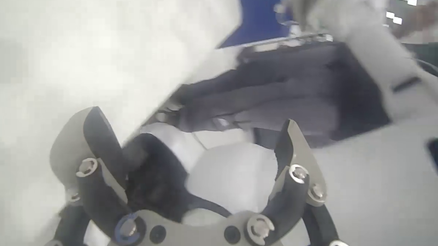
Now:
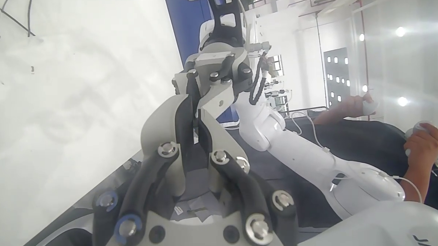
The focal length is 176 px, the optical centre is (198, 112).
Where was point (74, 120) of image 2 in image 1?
[152, 25]
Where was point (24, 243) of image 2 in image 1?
[137, 126]
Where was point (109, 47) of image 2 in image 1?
out of view
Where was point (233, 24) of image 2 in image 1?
out of view
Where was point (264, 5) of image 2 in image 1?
out of view
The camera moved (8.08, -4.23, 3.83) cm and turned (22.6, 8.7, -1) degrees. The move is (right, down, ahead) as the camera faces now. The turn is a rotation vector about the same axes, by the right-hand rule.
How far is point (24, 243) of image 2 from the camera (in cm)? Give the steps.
In image 1: (137, 126)
Lens distortion: too large to triangulate
Depth by eye ≈ 20.0 cm
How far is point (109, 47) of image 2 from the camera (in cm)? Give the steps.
In image 1: out of view, so can't triangulate
Depth by eye ≈ 38.3 cm
